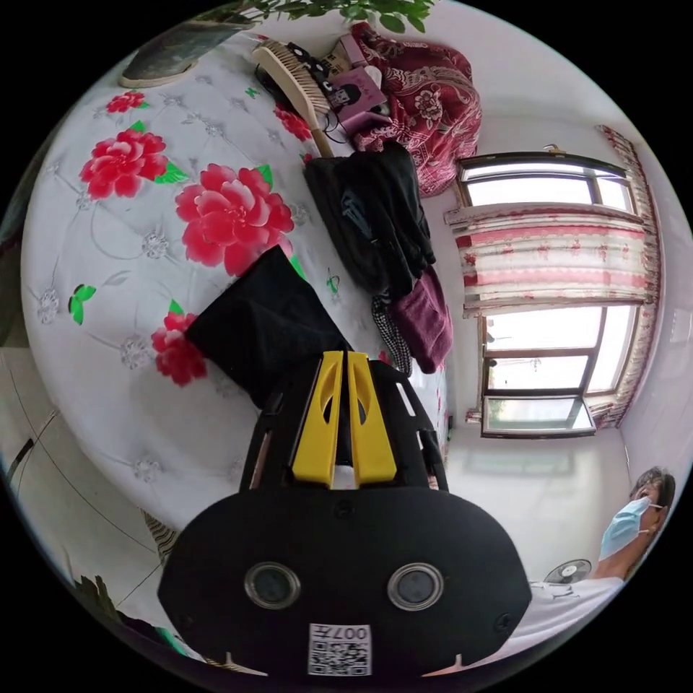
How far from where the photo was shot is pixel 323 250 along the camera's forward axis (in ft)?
1.429

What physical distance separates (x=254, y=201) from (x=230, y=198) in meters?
0.048

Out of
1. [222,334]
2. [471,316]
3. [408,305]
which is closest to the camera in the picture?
[222,334]

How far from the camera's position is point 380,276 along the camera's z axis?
0.513 m

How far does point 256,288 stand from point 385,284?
35.2cm

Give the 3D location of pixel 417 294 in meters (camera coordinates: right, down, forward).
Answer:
(0.214, -0.179, 0.606)

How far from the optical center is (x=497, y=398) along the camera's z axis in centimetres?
239.6

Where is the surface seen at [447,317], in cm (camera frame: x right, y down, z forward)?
(37.0, -12.5, 71.3)

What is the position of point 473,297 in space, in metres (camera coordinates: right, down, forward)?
(1.208, -0.516, 1.719)

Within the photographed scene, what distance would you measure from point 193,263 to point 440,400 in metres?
2.065

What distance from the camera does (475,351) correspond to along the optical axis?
80.97 inches

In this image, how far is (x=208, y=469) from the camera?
0.674ft

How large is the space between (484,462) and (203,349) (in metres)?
3.129

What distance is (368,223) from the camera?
0.420 meters

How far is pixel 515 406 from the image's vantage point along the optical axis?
2.262 m

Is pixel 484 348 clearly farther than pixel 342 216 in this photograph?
Yes

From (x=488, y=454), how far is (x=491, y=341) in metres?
1.536

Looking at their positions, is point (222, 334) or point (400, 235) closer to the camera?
point (222, 334)

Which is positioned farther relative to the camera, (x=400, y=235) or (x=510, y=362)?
(x=510, y=362)

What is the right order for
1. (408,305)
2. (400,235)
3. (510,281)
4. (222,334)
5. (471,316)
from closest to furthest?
(222,334) → (400,235) → (408,305) → (510,281) → (471,316)

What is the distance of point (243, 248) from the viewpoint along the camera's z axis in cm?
27.0

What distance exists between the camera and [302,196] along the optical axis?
37.1cm

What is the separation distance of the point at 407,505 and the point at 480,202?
2.460 meters
